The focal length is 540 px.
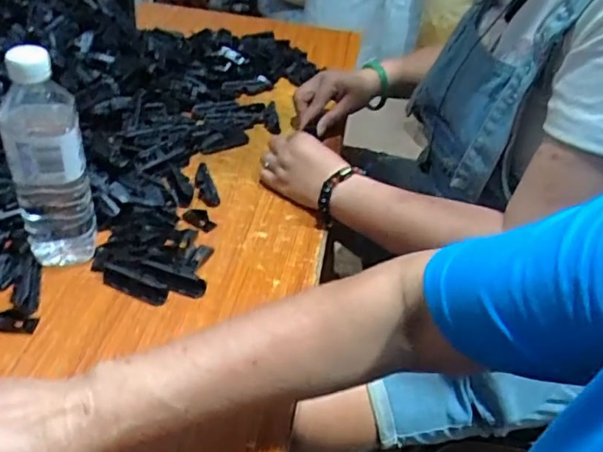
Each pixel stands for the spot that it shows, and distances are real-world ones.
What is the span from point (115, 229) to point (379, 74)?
47.7 cm

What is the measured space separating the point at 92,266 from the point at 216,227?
144 millimetres

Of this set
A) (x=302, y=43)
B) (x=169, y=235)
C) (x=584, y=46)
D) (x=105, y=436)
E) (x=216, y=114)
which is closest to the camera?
(x=105, y=436)

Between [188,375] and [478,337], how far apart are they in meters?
0.18

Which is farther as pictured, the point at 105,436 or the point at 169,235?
the point at 169,235

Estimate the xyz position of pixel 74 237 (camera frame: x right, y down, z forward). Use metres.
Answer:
(-0.234, 0.012, 0.552)

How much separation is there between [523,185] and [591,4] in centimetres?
15.9

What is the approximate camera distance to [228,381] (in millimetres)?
347

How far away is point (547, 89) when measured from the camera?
20.06 inches

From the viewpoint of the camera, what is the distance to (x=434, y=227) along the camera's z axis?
54.6 centimetres

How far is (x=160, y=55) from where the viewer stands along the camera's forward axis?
907 millimetres

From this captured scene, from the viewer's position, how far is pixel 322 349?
0.35 meters

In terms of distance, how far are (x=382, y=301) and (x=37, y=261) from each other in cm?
37.5

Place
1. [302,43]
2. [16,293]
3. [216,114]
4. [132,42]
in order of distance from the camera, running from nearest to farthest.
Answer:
1. [16,293]
2. [216,114]
3. [132,42]
4. [302,43]

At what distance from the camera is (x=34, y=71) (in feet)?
1.45

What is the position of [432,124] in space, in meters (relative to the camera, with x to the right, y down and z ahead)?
(0.163, -0.128, 0.684)

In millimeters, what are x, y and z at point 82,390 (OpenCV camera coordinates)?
(-138, 104, 338)

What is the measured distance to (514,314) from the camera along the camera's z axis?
0.960ft

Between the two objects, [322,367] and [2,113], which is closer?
[322,367]

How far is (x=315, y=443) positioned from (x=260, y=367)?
0.27 meters

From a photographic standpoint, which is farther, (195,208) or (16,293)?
(195,208)

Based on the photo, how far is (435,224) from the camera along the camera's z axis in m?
0.55

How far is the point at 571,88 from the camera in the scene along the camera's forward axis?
1.500 feet
